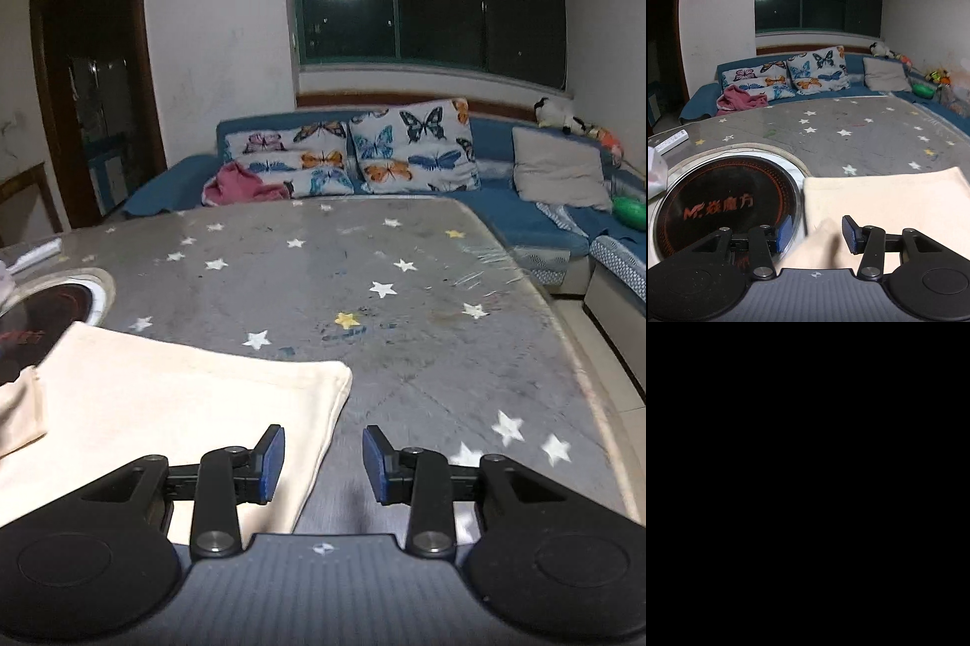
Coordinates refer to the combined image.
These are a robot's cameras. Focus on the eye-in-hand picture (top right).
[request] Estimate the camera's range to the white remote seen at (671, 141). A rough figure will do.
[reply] 346 mm.
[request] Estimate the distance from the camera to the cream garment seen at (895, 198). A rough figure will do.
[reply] 227 mm.
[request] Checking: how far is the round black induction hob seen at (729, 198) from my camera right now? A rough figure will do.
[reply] 242 mm.
